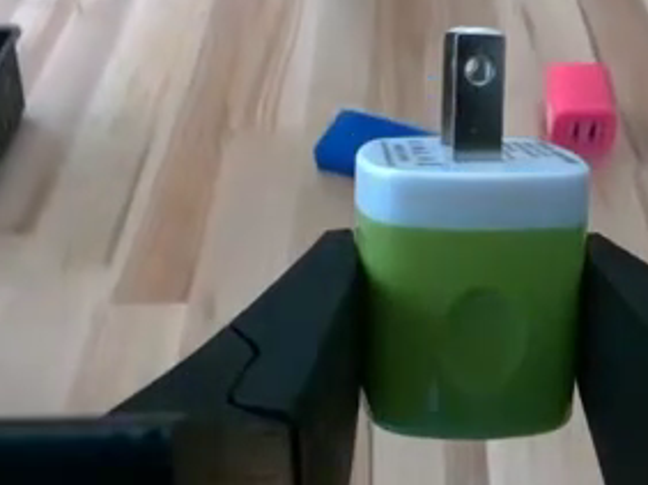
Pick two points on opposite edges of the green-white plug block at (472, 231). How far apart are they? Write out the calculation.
Physical size ≈ 4.9 cm
Opposite edges: (472, 28), (472, 437)
Apparent size = 437 - 28 = 409 px
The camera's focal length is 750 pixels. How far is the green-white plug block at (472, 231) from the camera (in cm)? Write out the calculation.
Depth = focal length × physical size / apparent size = 750 × 4.9 / 409 = 9.0 cm
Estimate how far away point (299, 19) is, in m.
0.50
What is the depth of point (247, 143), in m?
0.42
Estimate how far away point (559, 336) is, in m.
0.09
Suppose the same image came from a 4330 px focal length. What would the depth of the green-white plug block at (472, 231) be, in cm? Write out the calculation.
Depth = focal length × physical size / apparent size = 4330 × 4.9 / 409 = 51.9 cm
